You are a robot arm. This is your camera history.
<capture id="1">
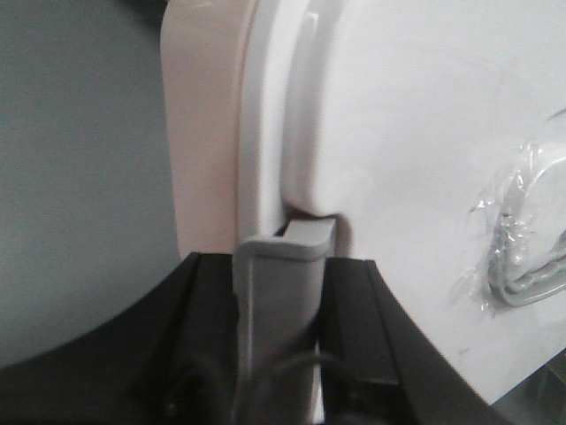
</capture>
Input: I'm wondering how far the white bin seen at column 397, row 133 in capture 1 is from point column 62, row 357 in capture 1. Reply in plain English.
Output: That's roughly 4.0 inches.
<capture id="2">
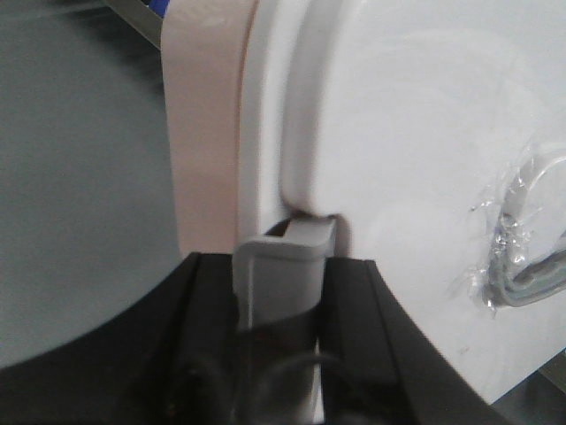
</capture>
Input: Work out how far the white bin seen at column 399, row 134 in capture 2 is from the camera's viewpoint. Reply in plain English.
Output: I'd estimate 4.8 inches.
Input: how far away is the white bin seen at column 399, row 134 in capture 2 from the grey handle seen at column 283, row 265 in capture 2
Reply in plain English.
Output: About 2.0 inches.
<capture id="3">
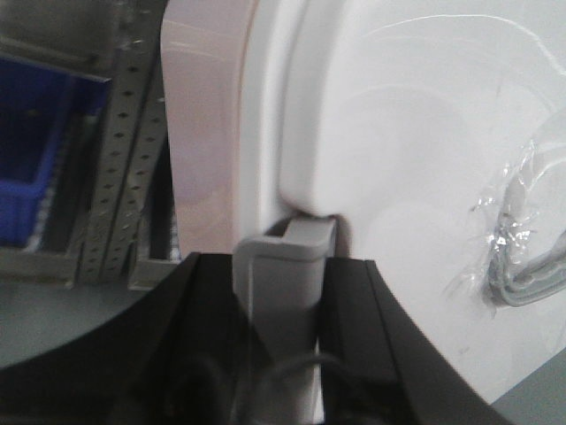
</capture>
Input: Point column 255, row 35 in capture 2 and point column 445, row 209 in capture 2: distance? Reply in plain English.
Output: The distance is about 3.8 inches.
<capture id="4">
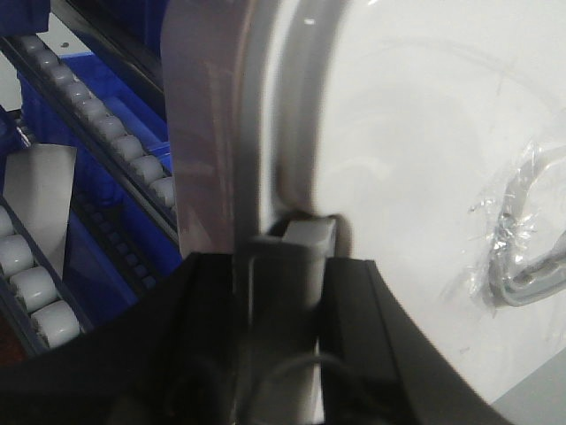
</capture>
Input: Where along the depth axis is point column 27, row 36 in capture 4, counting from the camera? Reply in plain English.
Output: The depth is 22.2 inches.
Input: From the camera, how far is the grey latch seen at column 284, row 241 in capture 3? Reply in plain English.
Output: Around 3.8 inches.
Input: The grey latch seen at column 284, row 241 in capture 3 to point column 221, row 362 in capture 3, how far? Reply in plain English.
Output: Approximately 1.2 inches.
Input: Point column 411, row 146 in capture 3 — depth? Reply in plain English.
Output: I'd say 6.1 inches.
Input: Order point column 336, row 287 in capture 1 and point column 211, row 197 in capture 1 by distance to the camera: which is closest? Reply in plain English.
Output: Point column 336, row 287 in capture 1, by the look of it.
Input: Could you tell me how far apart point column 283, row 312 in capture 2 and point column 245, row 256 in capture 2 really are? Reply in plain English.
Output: Just about 0.6 inches.
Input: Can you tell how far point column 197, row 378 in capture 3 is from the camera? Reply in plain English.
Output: Roughly 3.0 inches.
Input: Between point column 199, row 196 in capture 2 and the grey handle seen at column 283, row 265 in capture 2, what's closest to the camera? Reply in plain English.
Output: Going with the grey handle seen at column 283, row 265 in capture 2.
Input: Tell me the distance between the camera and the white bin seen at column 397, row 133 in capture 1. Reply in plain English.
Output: Estimated at 5.0 inches.
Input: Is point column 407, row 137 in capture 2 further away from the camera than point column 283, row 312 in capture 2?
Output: Yes.
